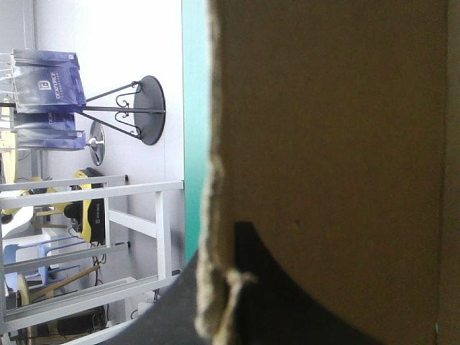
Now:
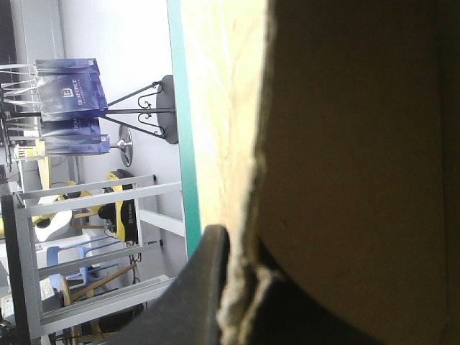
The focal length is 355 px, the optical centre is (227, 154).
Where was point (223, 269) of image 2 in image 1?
on the gripper
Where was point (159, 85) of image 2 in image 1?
[138, 85]
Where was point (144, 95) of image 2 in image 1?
[122, 93]
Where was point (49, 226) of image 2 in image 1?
[11, 222]
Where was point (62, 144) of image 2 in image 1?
[36, 138]
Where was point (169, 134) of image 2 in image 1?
[145, 135]
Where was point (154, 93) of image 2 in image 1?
[132, 93]
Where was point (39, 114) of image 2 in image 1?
[13, 105]
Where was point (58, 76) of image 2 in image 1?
[36, 68]
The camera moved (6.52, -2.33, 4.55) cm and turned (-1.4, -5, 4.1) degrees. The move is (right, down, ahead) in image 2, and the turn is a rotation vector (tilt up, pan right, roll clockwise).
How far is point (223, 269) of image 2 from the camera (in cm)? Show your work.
Match in image 1: it moves with the camera, so can't triangulate
Depth ≈ 8.9 cm
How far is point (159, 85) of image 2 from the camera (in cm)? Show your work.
Match in image 1: (138, 85)
Lens distortion: small
Without the rotation = (138, 85) rotated by (1.4, 5, -4.1) degrees = (165, 83)
Shift in x = 165 - 159 = 6 px, too small to triangulate
Depth ≈ 330.1 cm
